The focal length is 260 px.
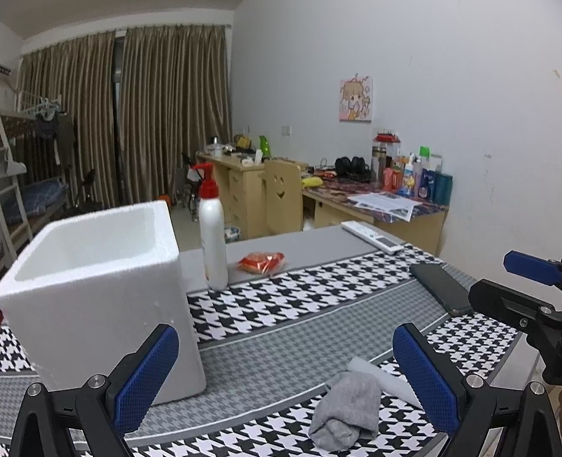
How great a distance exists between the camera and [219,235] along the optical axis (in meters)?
0.380

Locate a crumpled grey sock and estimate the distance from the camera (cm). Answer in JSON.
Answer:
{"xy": [347, 410], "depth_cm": 17.5}

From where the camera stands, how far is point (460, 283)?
1.331ft

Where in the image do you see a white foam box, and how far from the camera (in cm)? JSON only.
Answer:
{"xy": [100, 293], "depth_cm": 14.7}

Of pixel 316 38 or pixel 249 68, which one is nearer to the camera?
pixel 316 38

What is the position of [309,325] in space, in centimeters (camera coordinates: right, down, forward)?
(3.9, 13.2, 33.9)

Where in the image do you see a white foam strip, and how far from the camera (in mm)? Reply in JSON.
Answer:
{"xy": [384, 380], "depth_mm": 233}

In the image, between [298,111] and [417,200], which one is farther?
[298,111]

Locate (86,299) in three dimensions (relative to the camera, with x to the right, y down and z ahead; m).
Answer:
(-0.139, 0.047, 0.142)

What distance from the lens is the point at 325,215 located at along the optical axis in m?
1.088

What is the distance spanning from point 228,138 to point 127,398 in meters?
3.980

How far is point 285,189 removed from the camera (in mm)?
1271

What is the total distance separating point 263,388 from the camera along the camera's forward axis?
23.8 cm

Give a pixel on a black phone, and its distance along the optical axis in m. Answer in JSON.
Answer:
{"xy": [442, 287], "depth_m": 0.398}

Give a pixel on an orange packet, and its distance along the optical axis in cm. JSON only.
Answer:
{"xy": [262, 261], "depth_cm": 46.4}

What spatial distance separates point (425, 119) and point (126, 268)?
140.3 centimetres

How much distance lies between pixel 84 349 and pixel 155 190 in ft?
12.437

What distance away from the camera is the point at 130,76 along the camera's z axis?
2.731 m

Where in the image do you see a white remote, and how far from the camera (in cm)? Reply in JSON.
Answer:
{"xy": [372, 235], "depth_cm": 60.0}

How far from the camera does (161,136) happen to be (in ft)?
10.802

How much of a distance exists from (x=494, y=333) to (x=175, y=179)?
358.4cm

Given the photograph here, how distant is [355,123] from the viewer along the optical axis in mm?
1557

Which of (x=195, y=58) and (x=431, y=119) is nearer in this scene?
(x=431, y=119)
